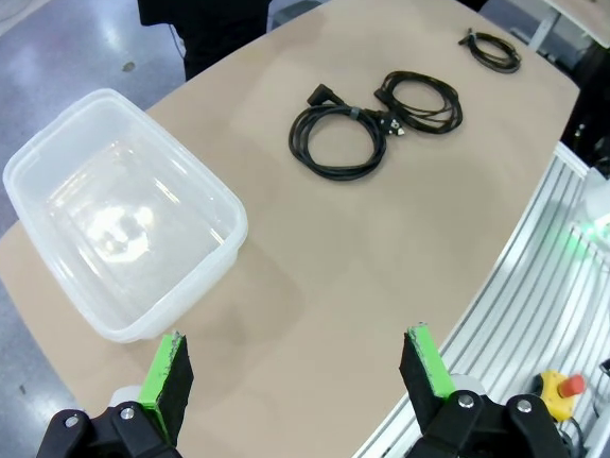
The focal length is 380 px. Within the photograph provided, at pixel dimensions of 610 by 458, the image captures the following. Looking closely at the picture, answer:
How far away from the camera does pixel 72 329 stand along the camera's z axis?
1.448 ft

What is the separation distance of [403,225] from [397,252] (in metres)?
0.045

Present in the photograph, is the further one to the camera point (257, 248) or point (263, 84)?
point (263, 84)

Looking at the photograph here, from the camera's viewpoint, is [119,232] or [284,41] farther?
[284,41]

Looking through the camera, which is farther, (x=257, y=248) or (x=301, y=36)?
(x=301, y=36)

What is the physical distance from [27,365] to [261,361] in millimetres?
1338

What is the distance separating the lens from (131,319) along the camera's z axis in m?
0.445

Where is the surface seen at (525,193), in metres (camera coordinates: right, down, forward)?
(0.388, -0.064, 0.600)

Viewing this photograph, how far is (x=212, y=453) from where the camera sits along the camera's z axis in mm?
396

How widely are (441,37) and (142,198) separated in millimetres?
725

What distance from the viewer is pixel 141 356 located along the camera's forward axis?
1.438 feet

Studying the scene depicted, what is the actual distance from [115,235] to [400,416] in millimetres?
521

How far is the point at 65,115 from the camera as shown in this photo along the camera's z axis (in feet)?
1.520

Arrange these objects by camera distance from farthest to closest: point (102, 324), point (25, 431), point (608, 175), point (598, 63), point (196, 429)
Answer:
1. point (608, 175)
2. point (598, 63)
3. point (25, 431)
4. point (196, 429)
5. point (102, 324)

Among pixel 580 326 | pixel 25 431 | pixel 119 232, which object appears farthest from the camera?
pixel 25 431

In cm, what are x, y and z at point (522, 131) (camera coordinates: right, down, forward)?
(43.4, -19.8, 66.8)

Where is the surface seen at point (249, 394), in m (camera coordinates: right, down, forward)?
(-0.066, 0.200, 0.432)

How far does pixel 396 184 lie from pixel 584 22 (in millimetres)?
1286

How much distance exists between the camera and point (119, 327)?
1.345 feet

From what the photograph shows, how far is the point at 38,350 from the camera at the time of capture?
1217mm

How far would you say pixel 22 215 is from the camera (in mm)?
385

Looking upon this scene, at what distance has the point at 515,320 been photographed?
25.58 inches

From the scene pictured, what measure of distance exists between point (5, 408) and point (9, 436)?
117 mm
